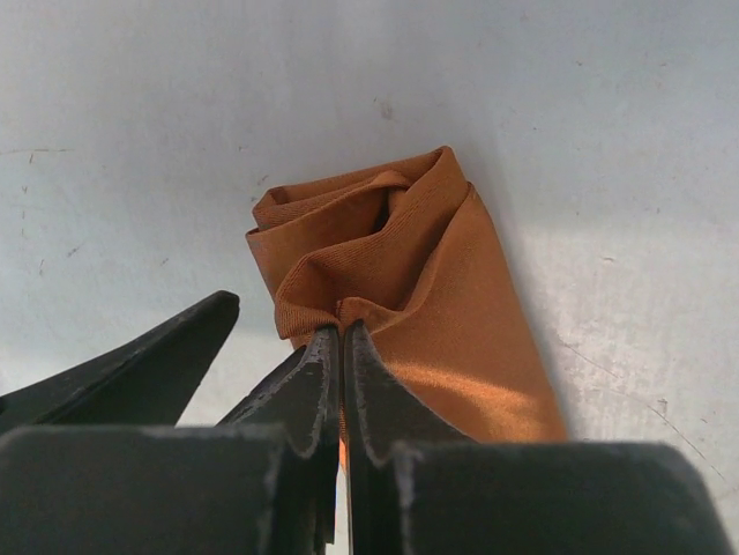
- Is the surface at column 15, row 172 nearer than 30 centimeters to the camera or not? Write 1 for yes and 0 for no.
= 1
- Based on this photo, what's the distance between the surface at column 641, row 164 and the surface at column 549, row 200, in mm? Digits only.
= 26
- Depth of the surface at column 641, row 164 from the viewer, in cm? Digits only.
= 14.3
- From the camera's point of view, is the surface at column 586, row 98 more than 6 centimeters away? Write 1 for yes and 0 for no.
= 1
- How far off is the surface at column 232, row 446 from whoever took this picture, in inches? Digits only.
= 1.3
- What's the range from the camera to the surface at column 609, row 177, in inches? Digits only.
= 5.8
